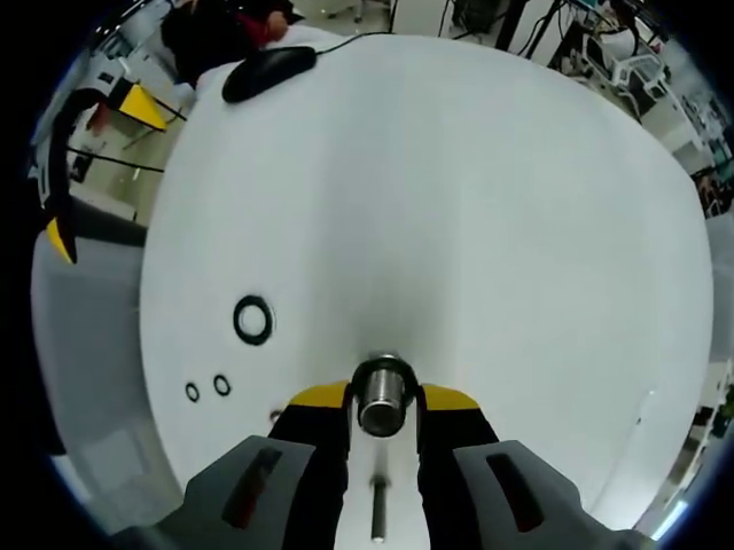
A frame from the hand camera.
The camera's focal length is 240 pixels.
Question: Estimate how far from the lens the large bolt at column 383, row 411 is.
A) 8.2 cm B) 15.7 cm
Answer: A) 8.2 cm

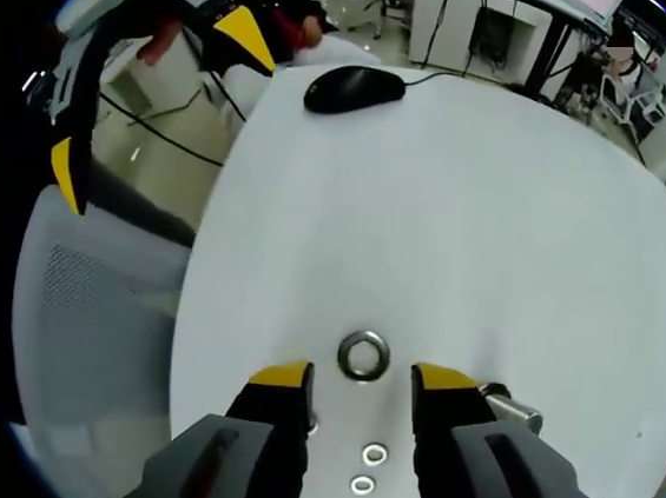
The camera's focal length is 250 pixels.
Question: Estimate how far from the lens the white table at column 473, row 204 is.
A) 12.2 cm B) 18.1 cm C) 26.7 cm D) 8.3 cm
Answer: B) 18.1 cm

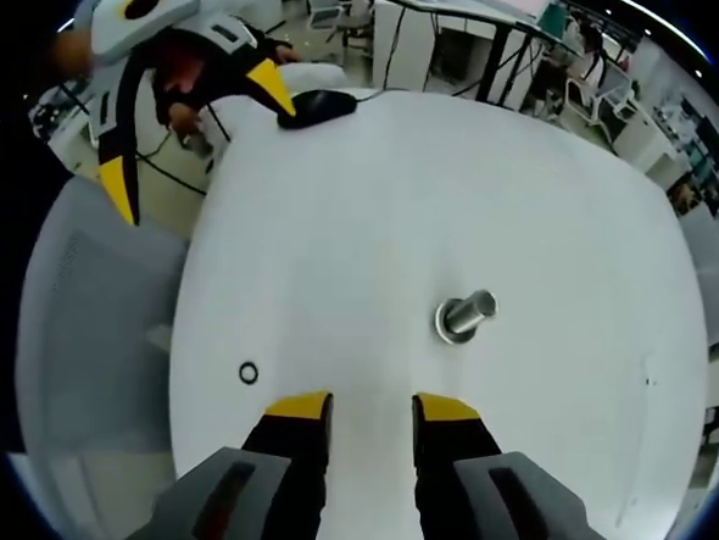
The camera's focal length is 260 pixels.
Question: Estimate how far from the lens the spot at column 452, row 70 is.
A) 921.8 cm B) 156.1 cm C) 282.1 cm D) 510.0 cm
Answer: B) 156.1 cm

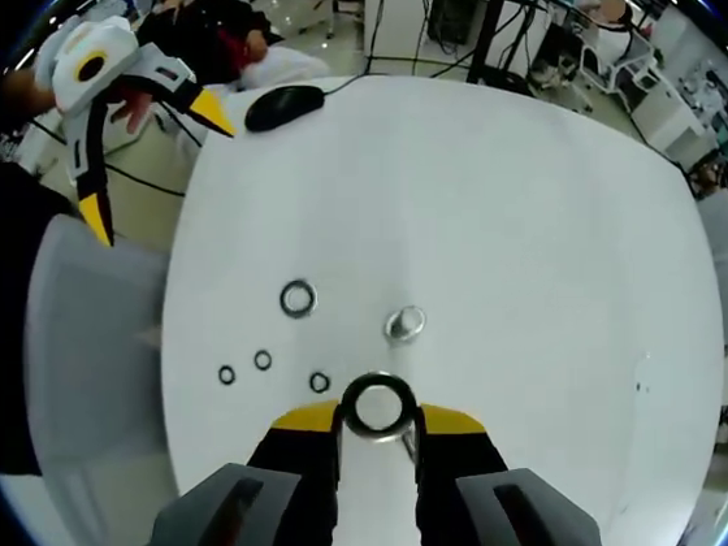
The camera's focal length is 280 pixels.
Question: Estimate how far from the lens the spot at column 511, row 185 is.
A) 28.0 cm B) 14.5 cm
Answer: A) 28.0 cm

